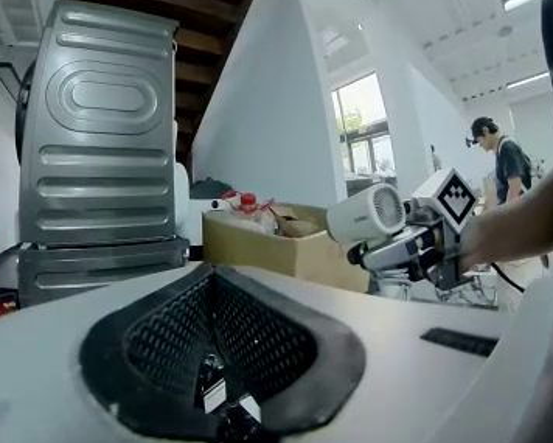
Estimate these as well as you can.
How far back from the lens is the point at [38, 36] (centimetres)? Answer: Approx. 89.9cm
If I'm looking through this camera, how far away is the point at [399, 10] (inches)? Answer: Approx. 72.7in
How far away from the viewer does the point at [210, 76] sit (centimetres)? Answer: Approx. 166.3cm
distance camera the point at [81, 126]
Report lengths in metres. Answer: Approx. 0.481m
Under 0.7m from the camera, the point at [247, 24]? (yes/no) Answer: No
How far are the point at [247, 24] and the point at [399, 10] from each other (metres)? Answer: Approx. 1.801m
